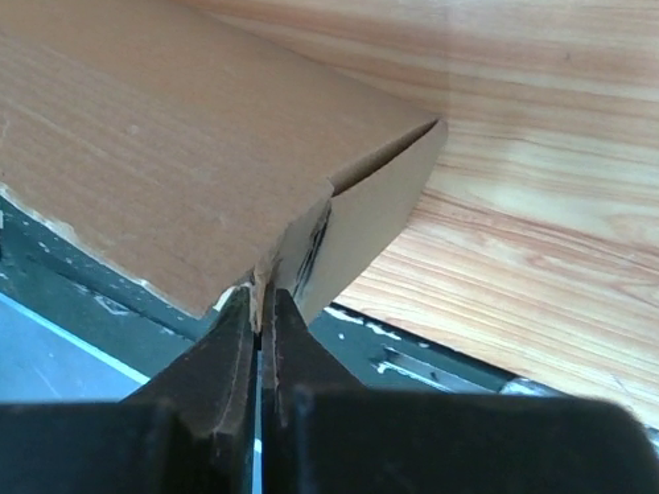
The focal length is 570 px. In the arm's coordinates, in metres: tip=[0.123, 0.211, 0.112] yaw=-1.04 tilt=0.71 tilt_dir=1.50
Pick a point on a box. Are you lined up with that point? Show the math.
Box: pixel (215, 163)
Where the gripper would land, going straight down: (397, 174)
Offset right in the picture ≈ -0.013 m
Offset up in the picture ≈ 0.033 m
Picture right, in the arm's axes = (cos(yaw), sin(yaw)) = (cos(-1.04), sin(-1.04)) = (0.506, -0.862)
Picture up, in the arm's axes = (-sin(yaw), cos(yaw)) = (0.862, 0.506)
Move = offset right * picture right + offset up * picture up = -0.013 * (0.506, -0.862) + 0.033 * (0.862, 0.506) = (0.022, 0.028) m
Goal = tip + move = (0.123, 0.211) + (0.022, 0.028) = (0.145, 0.239) m
Distance to move = sqrt(0.022^2 + 0.028^2) = 0.036 m
Lined up (within 0.02 m)? 0.036 >= 0.02, so no
